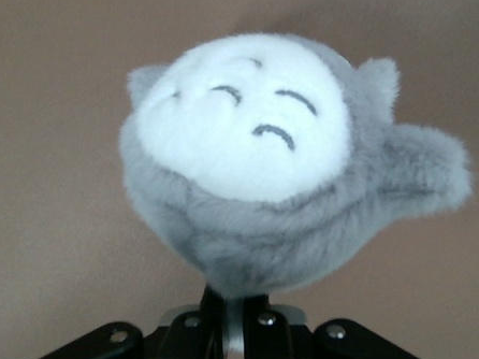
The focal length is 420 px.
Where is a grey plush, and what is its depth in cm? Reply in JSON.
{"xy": [250, 248], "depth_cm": 11.3}
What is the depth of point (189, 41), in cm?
21.7
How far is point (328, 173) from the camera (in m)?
0.113
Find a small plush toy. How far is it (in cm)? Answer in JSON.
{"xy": [267, 157], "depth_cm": 11.0}
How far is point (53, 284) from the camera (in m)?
0.250
